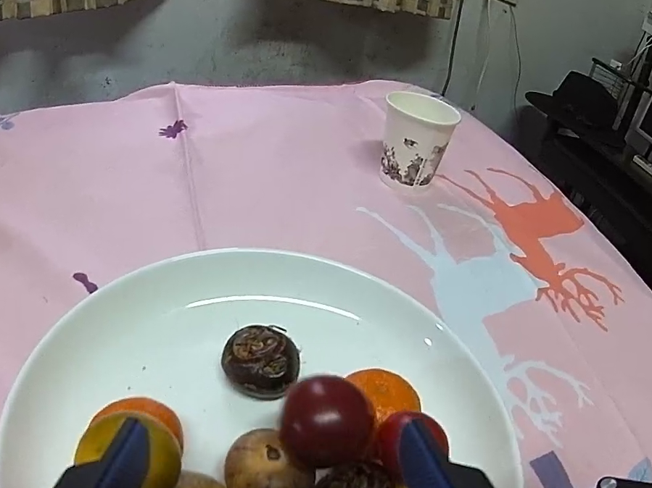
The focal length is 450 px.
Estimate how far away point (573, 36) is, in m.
0.96
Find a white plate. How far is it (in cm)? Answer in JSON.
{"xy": [154, 333], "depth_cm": 25.0}
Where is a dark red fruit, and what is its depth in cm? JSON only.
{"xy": [327, 418], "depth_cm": 16.7}
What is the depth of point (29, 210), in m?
0.33
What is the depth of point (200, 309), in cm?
26.2
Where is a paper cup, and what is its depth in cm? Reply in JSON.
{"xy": [419, 124], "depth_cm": 34.7}
